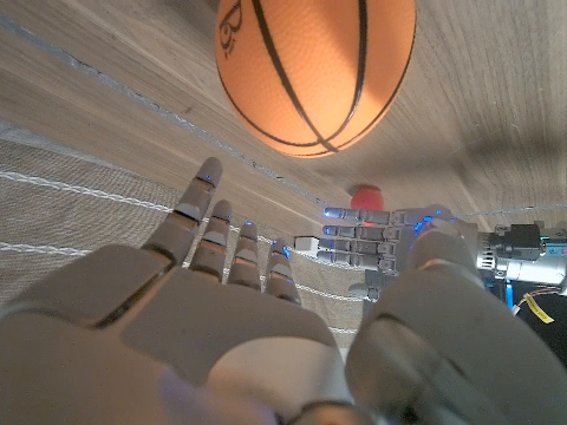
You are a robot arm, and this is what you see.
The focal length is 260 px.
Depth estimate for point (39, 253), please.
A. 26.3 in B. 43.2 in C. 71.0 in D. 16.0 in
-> D
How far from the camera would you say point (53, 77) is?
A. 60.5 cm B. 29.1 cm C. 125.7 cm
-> B
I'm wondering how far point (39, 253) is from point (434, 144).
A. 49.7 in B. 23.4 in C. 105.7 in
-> B
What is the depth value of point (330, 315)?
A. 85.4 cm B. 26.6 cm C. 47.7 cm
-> A
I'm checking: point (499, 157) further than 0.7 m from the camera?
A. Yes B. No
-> B
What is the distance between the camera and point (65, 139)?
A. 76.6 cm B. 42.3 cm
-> B
